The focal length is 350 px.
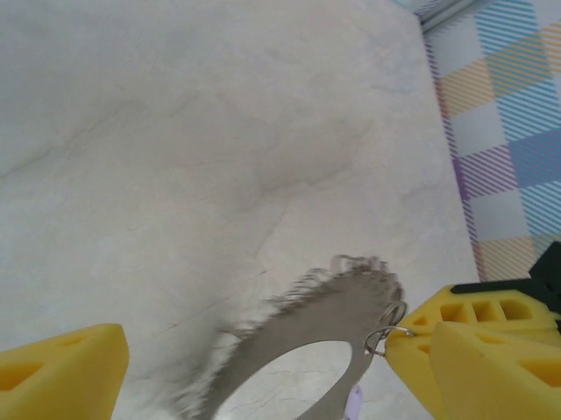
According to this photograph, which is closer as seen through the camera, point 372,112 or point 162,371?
point 162,371

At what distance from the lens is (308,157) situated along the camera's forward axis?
397mm

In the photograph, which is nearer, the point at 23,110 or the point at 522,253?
the point at 23,110

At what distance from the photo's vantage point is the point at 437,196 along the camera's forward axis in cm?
58.4

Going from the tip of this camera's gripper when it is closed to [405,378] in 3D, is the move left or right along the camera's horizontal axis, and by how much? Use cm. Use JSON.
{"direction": "right", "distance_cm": 5.5}

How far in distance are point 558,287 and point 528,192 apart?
572 millimetres

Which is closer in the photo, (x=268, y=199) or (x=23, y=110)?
(x=23, y=110)

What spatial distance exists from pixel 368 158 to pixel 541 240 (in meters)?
0.40

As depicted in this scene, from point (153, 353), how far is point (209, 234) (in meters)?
0.10

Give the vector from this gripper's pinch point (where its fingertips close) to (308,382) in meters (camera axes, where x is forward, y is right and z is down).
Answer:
(0.239, 0.031, 0.131)

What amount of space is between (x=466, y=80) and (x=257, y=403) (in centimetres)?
70.8

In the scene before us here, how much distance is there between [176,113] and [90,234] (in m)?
0.13

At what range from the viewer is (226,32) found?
0.36 meters

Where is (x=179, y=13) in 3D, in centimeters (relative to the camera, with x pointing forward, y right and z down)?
(32.3, -9.1, -18.8)

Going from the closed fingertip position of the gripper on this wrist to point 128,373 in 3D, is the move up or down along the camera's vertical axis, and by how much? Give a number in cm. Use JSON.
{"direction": "down", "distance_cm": 7.8}

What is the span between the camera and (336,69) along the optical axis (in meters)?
0.47

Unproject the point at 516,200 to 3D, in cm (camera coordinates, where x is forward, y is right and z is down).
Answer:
(63.5, 45.0, -1.9)

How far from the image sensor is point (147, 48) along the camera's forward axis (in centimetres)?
29.5

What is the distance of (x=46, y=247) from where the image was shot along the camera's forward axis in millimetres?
222

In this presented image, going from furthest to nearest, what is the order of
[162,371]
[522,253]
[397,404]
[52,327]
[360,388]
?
[522,253] > [397,404] > [360,388] > [162,371] > [52,327]

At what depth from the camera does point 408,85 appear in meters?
0.60

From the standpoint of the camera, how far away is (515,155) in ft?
2.08

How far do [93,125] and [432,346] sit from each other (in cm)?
26.1

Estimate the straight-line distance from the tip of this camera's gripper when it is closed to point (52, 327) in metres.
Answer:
0.19

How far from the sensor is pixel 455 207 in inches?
24.33

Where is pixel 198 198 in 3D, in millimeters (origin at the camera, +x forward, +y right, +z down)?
(298, -67, -11)

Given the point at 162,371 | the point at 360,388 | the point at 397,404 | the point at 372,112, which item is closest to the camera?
the point at 162,371
